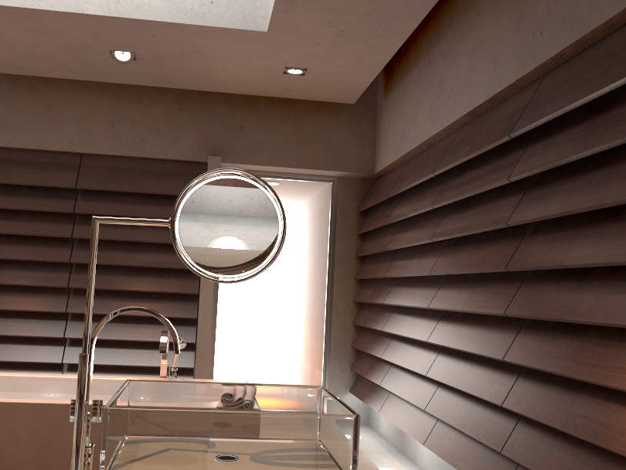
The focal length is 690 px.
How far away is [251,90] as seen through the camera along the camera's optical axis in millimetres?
5150

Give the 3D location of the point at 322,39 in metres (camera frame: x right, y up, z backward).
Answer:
(0.06, 1.16, -4.05)

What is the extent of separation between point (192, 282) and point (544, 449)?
330 centimetres

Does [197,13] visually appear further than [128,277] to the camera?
No

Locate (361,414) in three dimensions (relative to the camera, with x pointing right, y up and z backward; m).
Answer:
(0.40, -1.50, -5.73)

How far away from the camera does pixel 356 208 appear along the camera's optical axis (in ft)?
19.2

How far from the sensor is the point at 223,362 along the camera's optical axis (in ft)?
18.4

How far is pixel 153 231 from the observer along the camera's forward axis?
529 centimetres

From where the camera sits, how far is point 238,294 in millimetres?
5675

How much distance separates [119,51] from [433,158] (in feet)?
6.97

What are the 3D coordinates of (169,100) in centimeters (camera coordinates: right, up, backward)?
(-114, 107, -542)

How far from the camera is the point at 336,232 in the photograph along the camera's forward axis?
229 inches

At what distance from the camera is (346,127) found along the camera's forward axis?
18.5 ft

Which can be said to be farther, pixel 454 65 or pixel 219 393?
pixel 454 65

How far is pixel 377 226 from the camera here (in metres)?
5.15

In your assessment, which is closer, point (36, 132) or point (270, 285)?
point (36, 132)

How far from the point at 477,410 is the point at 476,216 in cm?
92

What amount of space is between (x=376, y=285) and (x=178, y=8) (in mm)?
2537

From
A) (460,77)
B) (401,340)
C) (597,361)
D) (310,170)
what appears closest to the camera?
(597,361)

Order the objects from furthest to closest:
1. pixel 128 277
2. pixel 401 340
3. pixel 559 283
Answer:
1. pixel 128 277
2. pixel 401 340
3. pixel 559 283

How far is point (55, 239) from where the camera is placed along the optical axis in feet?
17.1

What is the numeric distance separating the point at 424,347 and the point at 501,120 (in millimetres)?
1511

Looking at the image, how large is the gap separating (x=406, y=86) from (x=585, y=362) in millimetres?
2957
